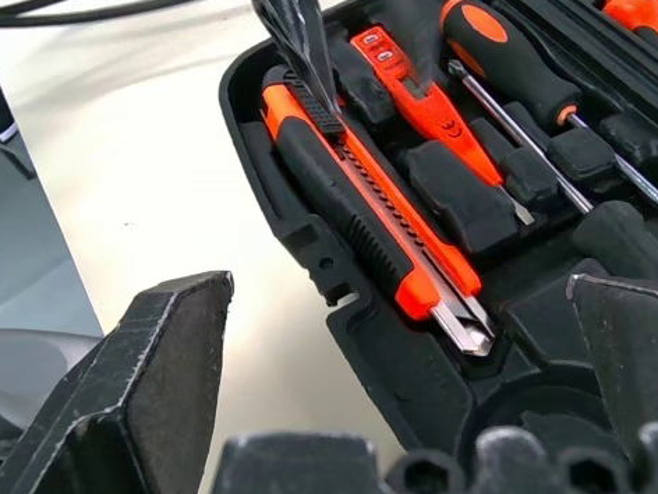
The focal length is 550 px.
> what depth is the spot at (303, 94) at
Around 0.230 meters.
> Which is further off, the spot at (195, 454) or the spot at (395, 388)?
The spot at (395, 388).
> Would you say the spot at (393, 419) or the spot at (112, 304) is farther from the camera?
The spot at (112, 304).
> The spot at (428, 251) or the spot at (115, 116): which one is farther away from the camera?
The spot at (115, 116).
